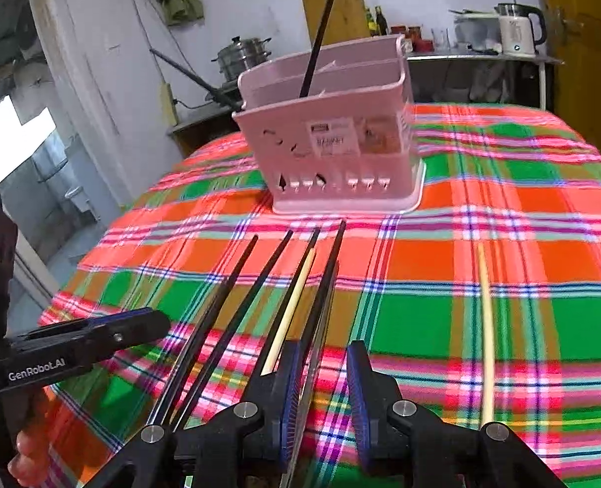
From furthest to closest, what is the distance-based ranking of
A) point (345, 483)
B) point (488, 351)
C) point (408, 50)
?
point (408, 50) > point (488, 351) > point (345, 483)

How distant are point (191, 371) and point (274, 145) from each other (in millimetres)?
193

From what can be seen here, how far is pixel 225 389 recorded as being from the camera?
0.168 m

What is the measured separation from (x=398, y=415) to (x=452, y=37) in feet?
5.636

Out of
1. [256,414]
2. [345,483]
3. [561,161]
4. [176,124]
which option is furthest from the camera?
[176,124]

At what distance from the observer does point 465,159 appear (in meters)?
0.279

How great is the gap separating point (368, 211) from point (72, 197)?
284.2cm

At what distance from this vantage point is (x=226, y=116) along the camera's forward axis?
1.484 m

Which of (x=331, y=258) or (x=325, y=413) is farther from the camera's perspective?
(x=331, y=258)

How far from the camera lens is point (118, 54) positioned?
104.5 centimetres

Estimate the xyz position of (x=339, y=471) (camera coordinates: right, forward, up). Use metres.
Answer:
(0.016, 0.112, -0.105)

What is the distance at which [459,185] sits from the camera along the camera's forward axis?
0.250m

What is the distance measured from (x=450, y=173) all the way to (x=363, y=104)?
0.126 m

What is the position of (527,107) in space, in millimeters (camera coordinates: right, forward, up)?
(402, 403, 264)

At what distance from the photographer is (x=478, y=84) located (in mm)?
1174

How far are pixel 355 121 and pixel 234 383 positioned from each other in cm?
19.7

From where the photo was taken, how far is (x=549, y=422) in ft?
0.290

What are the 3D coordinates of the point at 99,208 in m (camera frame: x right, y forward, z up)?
(-1.427, 1.828, 0.287)

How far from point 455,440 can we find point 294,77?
0.278m

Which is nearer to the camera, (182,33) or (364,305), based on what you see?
(364,305)

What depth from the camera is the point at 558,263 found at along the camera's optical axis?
0.491ft

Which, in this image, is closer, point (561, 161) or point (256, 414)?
point (256, 414)

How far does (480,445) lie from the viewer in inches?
2.14
